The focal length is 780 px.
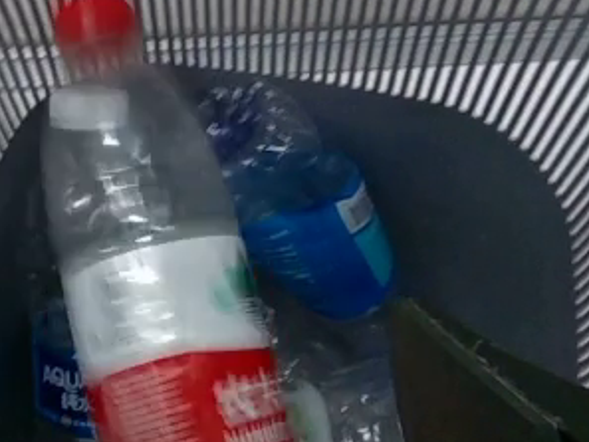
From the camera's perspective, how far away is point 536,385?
10.0 cm

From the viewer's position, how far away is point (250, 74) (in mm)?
329

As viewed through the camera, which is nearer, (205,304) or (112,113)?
(205,304)

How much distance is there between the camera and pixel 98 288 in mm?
290

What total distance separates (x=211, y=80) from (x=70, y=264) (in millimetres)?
98

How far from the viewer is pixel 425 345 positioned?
12.8cm

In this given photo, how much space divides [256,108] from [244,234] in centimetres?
5.6

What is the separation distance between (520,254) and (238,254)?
0.113m

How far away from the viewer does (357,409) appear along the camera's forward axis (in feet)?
1.148

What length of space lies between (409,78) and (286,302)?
0.118 metres

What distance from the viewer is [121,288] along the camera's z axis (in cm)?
28.8

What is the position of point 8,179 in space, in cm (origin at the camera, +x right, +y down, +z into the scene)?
(-11.4, -1.7, 30.1)

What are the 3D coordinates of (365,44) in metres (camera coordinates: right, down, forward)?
(0.027, -0.069, 0.311)

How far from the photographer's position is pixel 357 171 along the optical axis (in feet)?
1.094

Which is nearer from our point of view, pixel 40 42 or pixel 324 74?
pixel 40 42

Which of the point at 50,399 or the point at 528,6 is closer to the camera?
the point at 528,6

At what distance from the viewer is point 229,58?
1.063 feet

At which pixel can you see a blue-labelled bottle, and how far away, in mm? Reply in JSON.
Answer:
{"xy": [316, 224], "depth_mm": 335}
